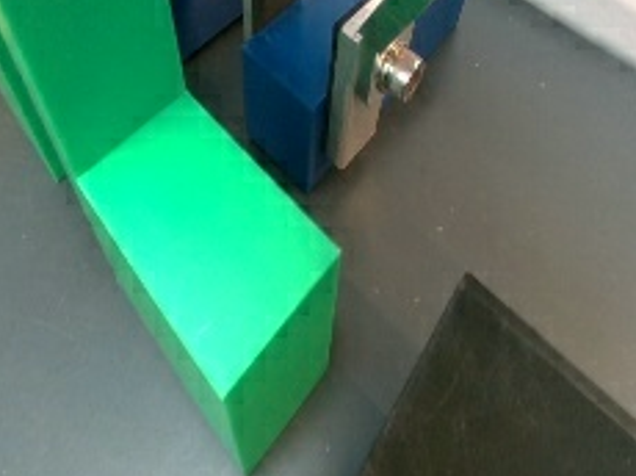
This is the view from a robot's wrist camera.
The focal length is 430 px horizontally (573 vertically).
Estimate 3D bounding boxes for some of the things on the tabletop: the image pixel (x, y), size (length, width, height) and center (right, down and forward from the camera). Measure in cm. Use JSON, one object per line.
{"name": "green block", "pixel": [225, 272], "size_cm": [5.0, 3.0, 4.5], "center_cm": [-2.5, 0.7, 10.4]}

